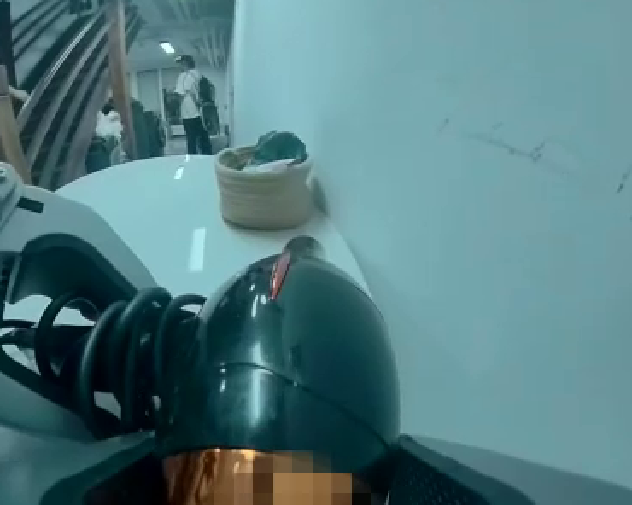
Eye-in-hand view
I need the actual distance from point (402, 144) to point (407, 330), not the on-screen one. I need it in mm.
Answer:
174
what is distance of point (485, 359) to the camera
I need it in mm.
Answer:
149
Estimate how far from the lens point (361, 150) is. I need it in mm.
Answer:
318
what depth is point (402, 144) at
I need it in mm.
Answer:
245
